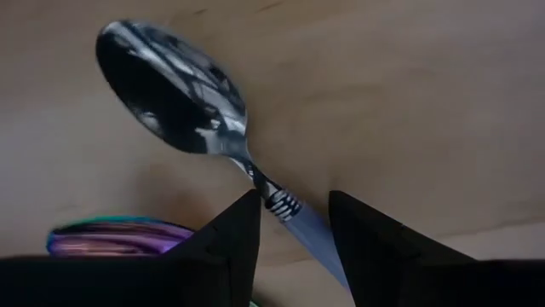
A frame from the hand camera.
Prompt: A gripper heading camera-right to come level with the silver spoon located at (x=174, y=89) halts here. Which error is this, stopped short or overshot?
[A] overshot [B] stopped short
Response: [A]

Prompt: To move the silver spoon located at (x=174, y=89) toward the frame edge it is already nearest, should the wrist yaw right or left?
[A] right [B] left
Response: [A]

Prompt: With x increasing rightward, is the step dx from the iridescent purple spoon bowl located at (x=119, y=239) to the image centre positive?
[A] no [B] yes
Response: [B]

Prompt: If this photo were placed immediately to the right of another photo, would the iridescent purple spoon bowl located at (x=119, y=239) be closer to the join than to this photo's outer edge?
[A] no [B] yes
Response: [B]

